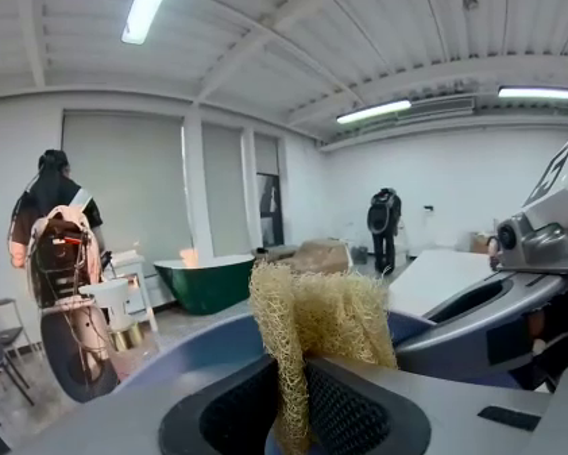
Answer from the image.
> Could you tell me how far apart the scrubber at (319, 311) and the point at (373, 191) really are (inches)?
184.9 inches
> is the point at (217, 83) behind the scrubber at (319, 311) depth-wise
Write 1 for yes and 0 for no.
1
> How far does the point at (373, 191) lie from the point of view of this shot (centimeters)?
428.5 centimeters
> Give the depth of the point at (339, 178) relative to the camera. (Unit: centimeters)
482.1 centimeters
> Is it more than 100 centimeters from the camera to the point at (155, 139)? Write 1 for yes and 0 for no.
1
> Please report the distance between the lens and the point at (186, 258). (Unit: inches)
105.8 inches
